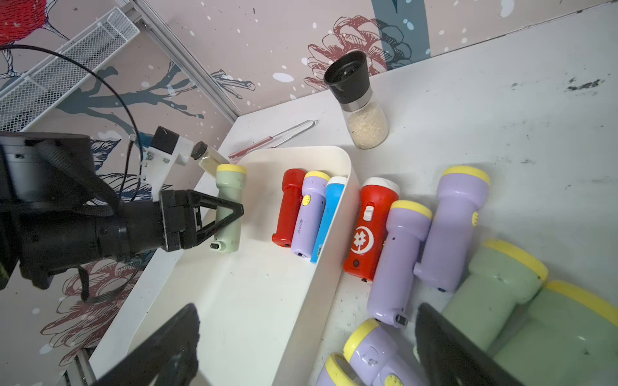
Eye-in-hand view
* **the spot at pixel <198, 310> distance to camera:** 36.9 cm
* **the spot at pixel <551, 364> camera range:** 14.2 cm
* **the spot at pixel <100, 290> depth estimate:** 53.2 cm
* **the spot at pixel <500, 364> distance from lens:** 15.6 cm
* **the spot at pixel <509, 20> or the spot at pixel <518, 117> farther away:** the spot at pixel <509, 20>
* **depth of the spot at pixel <59, 15>:** 47.2 cm
* **distance from the spot at pixel <509, 20> to the spot at pixel <518, 117>:** 21.4 cm
* **distance from the spot at pixel <59, 15> to the spot at pixel <100, 290>:** 59.0 cm
